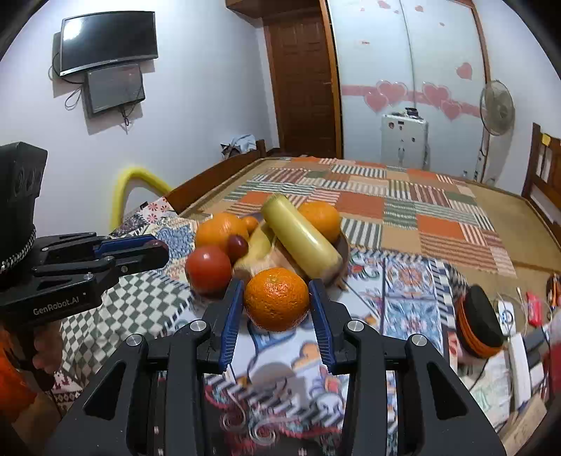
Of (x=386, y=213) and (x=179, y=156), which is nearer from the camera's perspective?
(x=386, y=213)

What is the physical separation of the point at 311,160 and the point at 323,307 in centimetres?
126.4

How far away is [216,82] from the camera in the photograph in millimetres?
1629

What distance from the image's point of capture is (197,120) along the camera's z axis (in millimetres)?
1565

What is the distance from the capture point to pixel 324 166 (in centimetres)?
112.9

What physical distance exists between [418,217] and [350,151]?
1.50 metres

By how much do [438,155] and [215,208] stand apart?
6.374 feet

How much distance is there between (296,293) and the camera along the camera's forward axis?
0.354 ft

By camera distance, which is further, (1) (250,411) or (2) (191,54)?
(2) (191,54)

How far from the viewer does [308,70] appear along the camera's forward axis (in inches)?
80.91

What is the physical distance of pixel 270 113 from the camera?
101.72 inches

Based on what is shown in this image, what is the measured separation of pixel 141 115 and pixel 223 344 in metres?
1.57

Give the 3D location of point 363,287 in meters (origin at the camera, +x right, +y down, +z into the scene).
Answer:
(0.099, 0.060, 0.220)

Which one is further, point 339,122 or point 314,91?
point 314,91

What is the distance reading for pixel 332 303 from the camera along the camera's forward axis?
0.10 metres

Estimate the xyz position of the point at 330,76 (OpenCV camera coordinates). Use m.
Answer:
(0.661, -1.831, 1.993)

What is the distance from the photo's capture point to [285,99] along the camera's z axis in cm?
241.1
